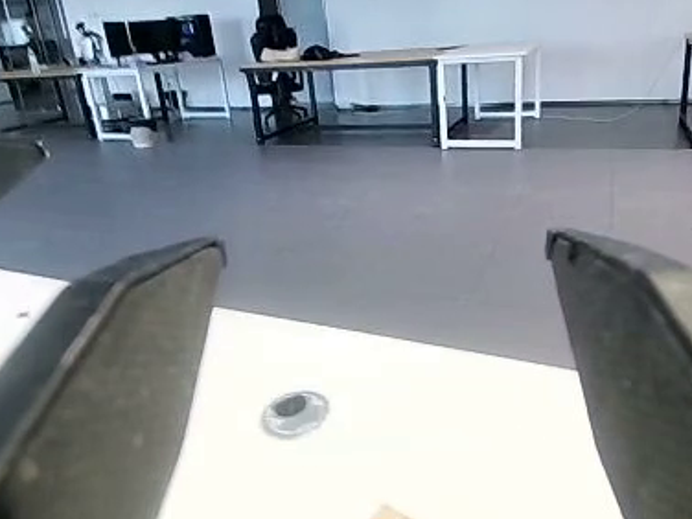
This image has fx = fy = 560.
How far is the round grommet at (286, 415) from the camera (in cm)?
43.8
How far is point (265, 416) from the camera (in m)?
0.425
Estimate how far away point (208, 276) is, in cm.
9.3
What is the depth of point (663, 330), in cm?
6.6
